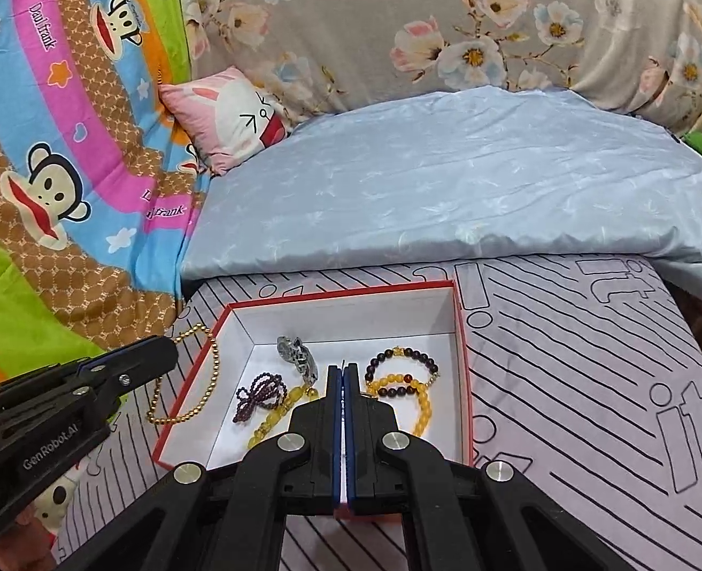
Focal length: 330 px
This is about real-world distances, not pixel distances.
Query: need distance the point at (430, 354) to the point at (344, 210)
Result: 0.276 meters
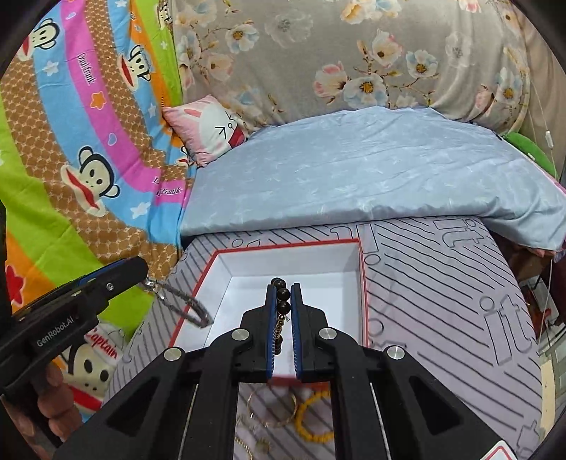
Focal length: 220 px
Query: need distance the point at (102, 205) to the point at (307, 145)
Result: 0.690 meters
